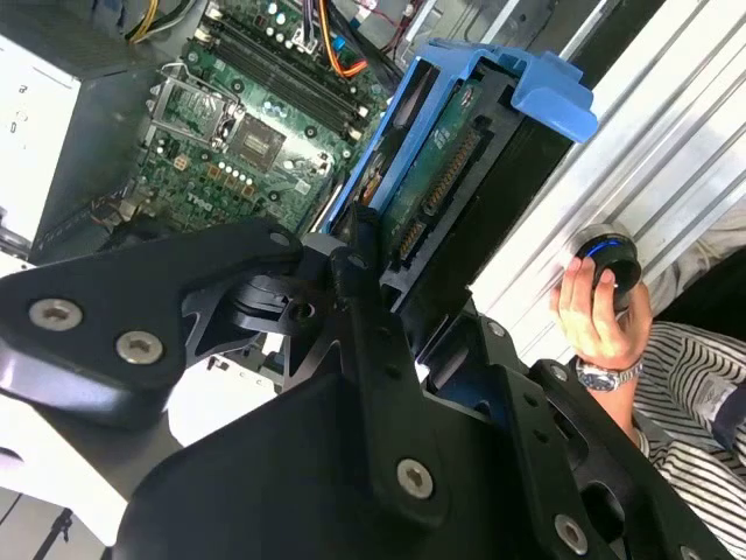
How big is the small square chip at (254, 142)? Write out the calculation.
True size: about 4.0 cm
Opposite edges: (238, 132), (276, 155)
Size in pixels = sqrt((276 - 238)^2 + (155 - 132)^2) = 44 px
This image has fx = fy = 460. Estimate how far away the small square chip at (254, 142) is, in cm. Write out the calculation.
Depth = focal length * true size / size in pixels = 460 * 4.0 / 44 = 41.8 cm
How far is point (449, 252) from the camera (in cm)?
12.5
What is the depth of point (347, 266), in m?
0.116
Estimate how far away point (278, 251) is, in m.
0.108
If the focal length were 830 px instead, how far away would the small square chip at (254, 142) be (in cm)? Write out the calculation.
Depth = focal length * true size / size in pixels = 830 * 4.0 / 44 = 75.5 cm
